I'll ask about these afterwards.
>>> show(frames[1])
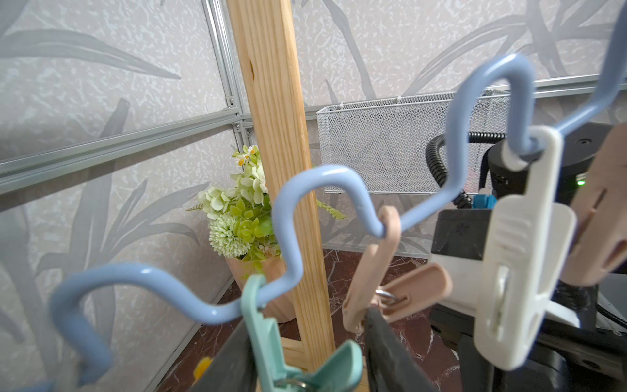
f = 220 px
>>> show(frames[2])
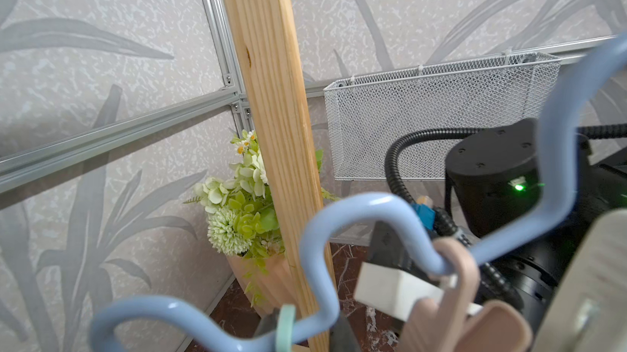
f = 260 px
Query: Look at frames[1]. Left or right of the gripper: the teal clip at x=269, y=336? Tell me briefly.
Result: Relative to my fingers, the teal clip at x=269, y=336 is on my left.
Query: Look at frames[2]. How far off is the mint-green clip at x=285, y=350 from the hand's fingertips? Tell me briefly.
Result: The separation between the fingertips and the mint-green clip at x=285, y=350 measures 1 inch.
